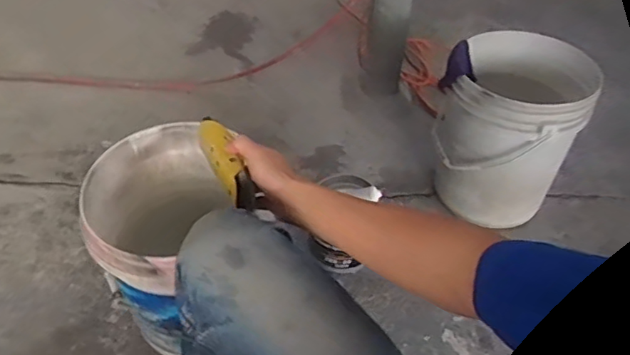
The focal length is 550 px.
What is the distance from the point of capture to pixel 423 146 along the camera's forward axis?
152.0cm

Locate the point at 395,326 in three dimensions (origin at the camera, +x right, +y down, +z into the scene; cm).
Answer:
(16.5, 30.4, 111.9)

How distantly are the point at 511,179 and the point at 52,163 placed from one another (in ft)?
3.60

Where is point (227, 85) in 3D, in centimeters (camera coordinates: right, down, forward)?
(-24.9, -26.2, 157.2)

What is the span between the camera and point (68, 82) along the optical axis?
1.55 m

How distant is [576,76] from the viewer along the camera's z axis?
4.052 ft

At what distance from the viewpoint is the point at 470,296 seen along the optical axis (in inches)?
19.36

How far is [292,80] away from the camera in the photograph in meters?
1.55

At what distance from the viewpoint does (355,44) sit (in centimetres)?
159.5

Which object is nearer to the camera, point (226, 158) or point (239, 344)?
point (239, 344)

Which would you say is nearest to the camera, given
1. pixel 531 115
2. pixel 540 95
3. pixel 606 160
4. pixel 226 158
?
pixel 226 158

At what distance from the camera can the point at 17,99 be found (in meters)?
1.53

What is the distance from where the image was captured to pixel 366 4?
137.0cm

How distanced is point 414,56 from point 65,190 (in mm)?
1088

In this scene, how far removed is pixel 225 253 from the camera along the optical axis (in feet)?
1.72

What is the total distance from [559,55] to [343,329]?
0.94 m

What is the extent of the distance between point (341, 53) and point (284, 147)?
0.34m

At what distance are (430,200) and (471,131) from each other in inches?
9.87

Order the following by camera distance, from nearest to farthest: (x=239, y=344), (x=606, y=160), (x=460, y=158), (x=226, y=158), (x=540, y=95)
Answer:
1. (x=239, y=344)
2. (x=226, y=158)
3. (x=460, y=158)
4. (x=540, y=95)
5. (x=606, y=160)

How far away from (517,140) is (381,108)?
52.7 cm

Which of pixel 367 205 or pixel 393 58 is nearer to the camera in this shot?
pixel 367 205

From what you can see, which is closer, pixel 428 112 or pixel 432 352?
pixel 432 352

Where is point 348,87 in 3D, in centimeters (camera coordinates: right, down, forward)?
(9.7, -25.9, 158.1)
